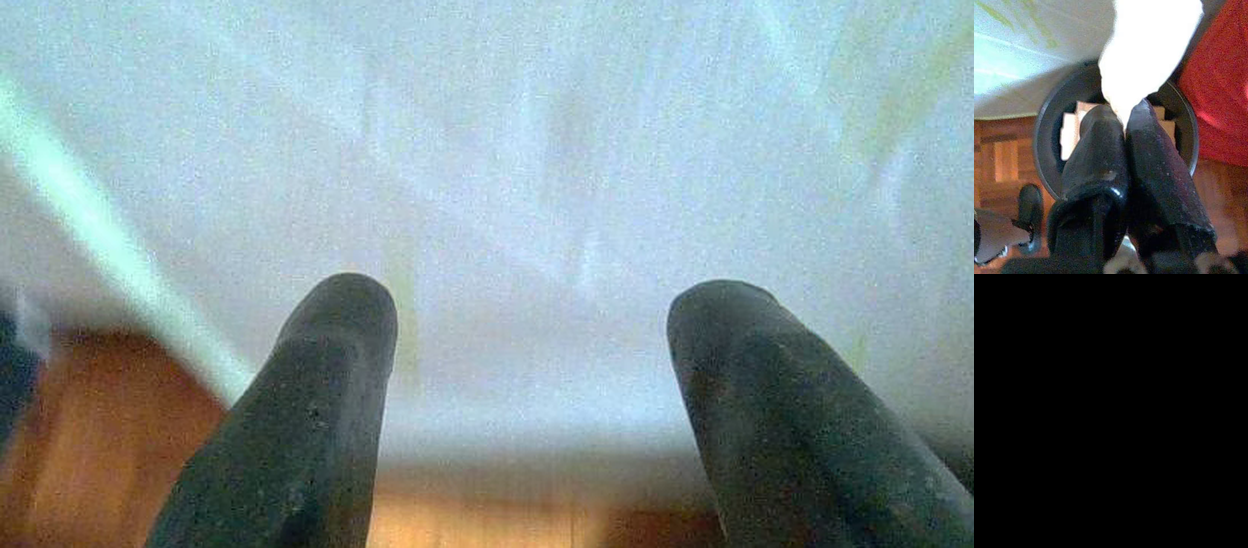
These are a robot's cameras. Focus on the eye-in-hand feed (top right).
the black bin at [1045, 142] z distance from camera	45.0 centimeters
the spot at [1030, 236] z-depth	59.9 centimeters
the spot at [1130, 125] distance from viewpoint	6.9 centimeters
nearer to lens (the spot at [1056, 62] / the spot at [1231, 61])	the spot at [1231, 61]
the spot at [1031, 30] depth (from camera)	32.5 centimeters
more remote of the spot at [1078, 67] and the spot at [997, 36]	the spot at [1078, 67]
